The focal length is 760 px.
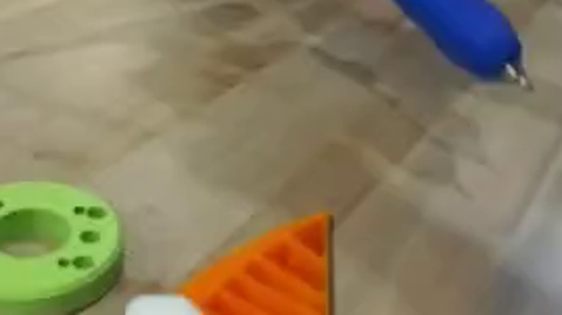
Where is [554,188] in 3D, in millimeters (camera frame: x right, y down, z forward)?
(187, 21, 508)

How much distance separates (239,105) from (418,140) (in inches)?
5.11

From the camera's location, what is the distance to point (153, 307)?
151mm

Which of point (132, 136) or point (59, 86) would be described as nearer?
point (132, 136)

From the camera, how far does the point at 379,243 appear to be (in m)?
0.439

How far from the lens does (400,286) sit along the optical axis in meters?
0.408

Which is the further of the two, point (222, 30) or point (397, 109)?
point (222, 30)

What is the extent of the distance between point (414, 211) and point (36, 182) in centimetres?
22.5

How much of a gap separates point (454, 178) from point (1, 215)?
28.0 centimetres

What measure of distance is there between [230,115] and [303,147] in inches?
2.29

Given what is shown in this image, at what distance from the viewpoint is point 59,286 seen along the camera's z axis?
1.160 feet

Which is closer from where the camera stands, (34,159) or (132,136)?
(34,159)

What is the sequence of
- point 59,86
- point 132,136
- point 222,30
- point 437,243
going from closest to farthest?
point 437,243, point 132,136, point 59,86, point 222,30

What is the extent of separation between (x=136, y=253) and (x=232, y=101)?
0.176 m

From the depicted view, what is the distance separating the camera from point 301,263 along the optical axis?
172mm

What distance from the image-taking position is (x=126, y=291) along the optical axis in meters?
0.383

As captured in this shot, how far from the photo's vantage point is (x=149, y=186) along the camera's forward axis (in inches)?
17.92

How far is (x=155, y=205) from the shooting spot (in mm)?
441

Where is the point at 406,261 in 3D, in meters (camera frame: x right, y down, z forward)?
(0.072, 0.060, 0.427)

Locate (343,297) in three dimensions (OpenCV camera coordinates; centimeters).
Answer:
(3.3, 7.4, 39.7)

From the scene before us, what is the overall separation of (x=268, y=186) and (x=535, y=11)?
442 millimetres

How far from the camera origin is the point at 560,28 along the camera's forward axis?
750mm

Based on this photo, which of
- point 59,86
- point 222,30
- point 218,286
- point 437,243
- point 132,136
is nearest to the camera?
point 218,286
